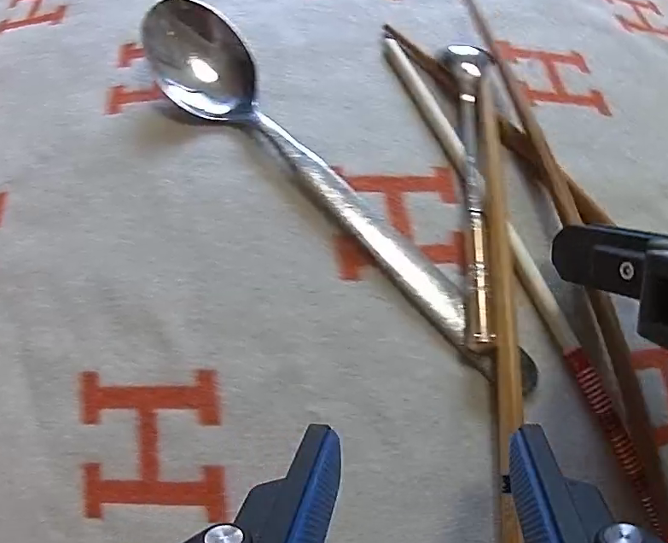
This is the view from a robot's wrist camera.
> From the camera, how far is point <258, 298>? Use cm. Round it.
16
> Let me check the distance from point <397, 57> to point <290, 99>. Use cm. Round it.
5
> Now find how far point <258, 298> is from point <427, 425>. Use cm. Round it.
6
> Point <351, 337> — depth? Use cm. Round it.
16
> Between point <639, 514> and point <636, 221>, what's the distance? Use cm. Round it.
11
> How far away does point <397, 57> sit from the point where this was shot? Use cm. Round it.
21
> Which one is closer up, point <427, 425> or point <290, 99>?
point <427, 425>
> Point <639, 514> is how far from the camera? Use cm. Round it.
14
